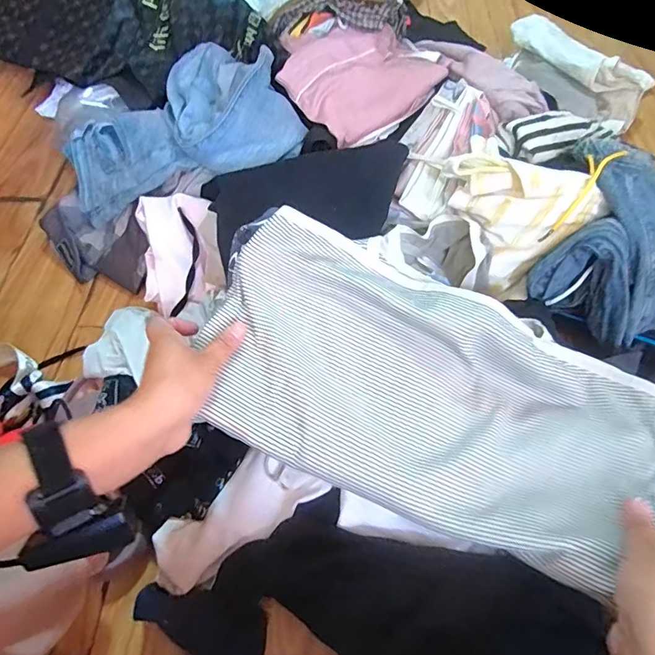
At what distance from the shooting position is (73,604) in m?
0.43

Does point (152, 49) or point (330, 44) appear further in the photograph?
point (152, 49)

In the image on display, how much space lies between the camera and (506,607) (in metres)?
0.42

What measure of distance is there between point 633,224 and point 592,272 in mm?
64

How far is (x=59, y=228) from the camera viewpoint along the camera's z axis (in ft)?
2.56

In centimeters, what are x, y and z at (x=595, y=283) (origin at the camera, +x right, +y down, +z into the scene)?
(30.5, -5.0, 54.1)

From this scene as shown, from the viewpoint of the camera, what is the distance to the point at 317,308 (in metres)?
0.43

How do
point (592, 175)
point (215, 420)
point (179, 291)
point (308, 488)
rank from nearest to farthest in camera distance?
point (215, 420)
point (308, 488)
point (592, 175)
point (179, 291)

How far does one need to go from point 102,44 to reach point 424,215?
73.5cm

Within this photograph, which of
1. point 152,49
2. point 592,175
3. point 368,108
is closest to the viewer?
point 592,175

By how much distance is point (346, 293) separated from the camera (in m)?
0.43

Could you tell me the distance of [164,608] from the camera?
0.49 metres

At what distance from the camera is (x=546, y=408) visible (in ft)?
1.41

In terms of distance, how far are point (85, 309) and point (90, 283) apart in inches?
1.86

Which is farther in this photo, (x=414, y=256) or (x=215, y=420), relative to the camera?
(x=414, y=256)

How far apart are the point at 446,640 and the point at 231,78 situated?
2.542 feet

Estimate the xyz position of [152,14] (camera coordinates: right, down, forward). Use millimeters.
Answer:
(-347, -621, 942)

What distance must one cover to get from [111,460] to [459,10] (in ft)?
4.50

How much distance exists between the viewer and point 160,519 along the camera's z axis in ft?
1.69

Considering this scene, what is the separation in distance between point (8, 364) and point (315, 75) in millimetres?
612

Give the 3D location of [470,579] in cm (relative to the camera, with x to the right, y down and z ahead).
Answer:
(12.9, 22.7, 42.8)

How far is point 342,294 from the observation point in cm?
42.8

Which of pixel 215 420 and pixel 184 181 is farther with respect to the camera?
pixel 184 181
